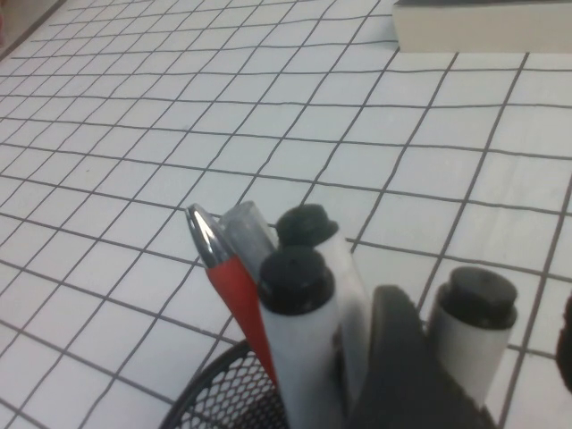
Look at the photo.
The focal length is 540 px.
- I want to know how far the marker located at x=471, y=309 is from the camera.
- Around 3.8 inches.
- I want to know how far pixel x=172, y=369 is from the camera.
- Around 11.5 inches.
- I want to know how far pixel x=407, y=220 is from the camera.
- Around 12.0 inches.
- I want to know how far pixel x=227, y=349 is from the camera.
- Around 11.3 inches.
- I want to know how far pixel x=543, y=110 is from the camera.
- Around 12.7 inches.
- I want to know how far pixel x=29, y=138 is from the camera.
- Around 22.1 inches.
